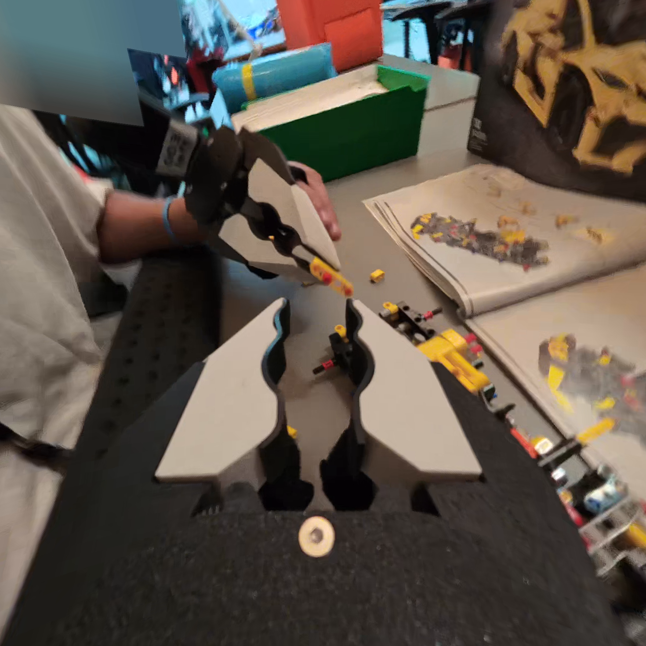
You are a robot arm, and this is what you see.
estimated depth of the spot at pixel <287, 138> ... 0.447 m
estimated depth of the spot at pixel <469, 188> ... 0.410 m
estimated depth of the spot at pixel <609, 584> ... 0.134 m
